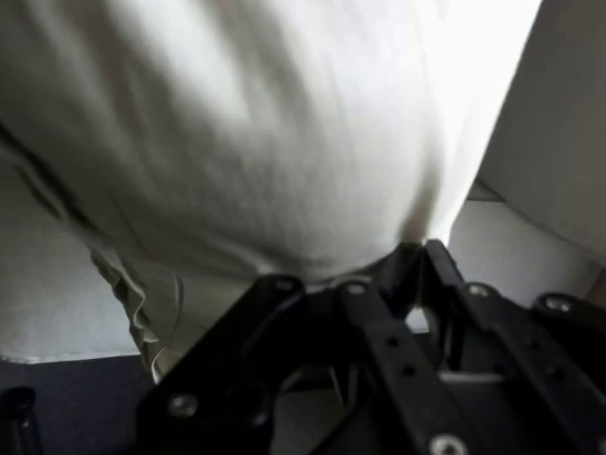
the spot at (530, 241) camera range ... 27.7 inches
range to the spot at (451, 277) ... 5.4 inches
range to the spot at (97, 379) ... 51.0 inches
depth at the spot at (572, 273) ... 30.8 inches
